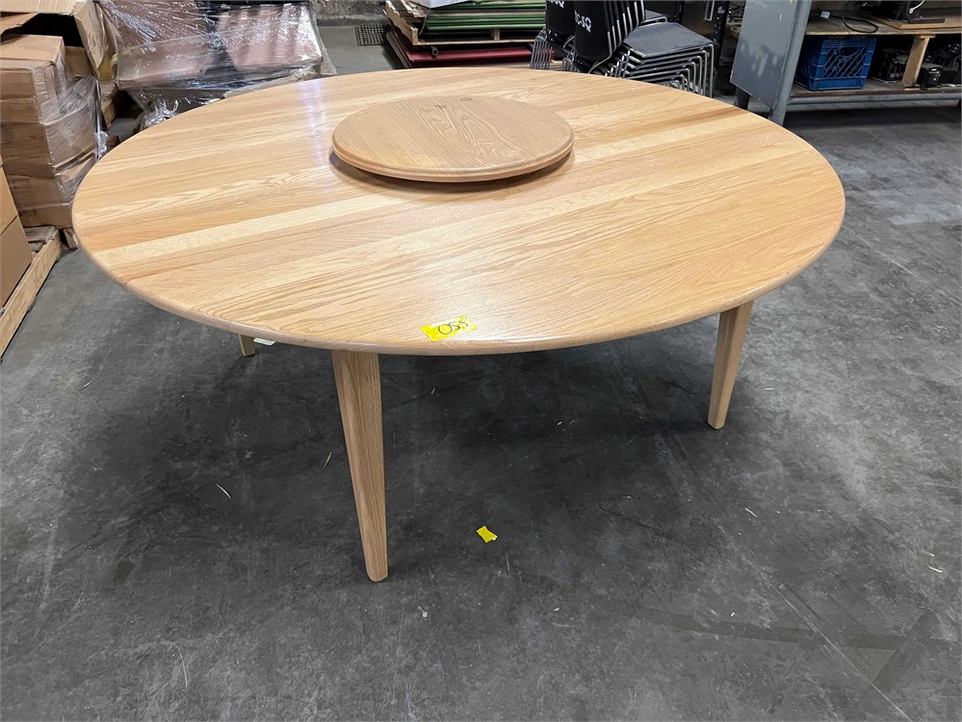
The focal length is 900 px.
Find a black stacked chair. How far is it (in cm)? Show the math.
Location: (664, 58)
Edge pixels: (597, 66), (714, 63)
Apparent span = √((714 − 597)² + (66 − 63)²) = 117 px
Physical span ≈ 48.4 cm
Depth = focal length × physical span / apparent span = 900 × 48.4 / 117 = 372.3 cm
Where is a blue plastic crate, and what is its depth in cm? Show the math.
Location: (835, 63)
Edge pixels: (795, 70), (874, 50)
Apparent span = √((874 − 795)² + (70 − 50)²) = 81 px
Physical span ≈ 44.5 cm
Depth = focal length × physical span / apparent span = 900 × 44.5 / 81 = 494.4 cm
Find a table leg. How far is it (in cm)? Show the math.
Location: (364, 449)
Edge pixels: (354, 353), (379, 580)
Apparent span = √((379 − 354)² + (580 − 353)²) = 228 px
Physical span ≈ 54.7 cm
Depth = focal length × physical span / apparent span = 900 × 54.7 / 228 = 215.9 cm
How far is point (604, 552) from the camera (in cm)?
242.9
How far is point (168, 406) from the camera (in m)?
2.837
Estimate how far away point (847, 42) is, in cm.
483.8
